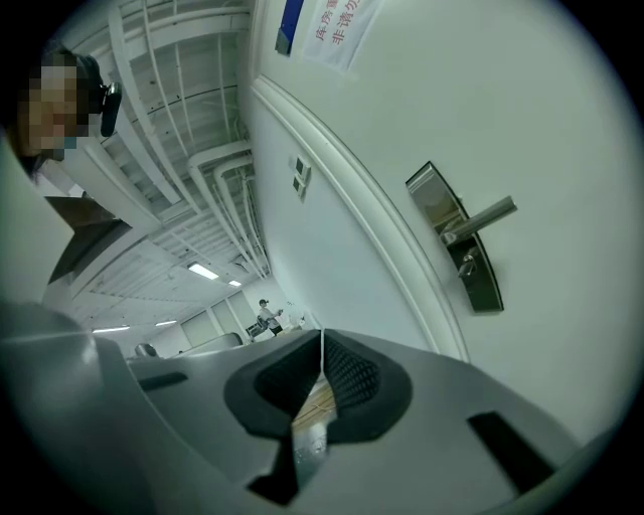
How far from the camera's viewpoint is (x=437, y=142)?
185mm

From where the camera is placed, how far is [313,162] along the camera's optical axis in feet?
1.637

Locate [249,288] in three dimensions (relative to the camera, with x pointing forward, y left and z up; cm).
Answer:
(397.8, 206.9, -89.1)

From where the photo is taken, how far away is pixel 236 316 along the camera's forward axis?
151.68 inches

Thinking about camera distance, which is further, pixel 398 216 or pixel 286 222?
pixel 286 222

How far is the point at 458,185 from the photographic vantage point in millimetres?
194

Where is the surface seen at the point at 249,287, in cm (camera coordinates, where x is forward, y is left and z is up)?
(399.0, 207.4, -86.5)

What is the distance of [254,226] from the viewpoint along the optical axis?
222.9cm

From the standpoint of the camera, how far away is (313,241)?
852mm

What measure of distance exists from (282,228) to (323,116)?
1035 mm

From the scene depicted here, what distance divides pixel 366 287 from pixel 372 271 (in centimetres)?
11.6

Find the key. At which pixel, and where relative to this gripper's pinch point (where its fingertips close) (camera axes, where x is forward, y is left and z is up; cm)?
(464,267), offset (13.0, -28.7, 3.2)

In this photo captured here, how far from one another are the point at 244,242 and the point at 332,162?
99.15 inches

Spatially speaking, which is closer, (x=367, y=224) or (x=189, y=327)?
(x=367, y=224)

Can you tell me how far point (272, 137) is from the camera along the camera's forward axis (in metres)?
0.652

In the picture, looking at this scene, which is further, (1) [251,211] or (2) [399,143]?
(1) [251,211]

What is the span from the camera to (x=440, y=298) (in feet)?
1.070

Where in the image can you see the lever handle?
(485, 218)

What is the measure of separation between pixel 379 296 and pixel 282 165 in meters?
0.779
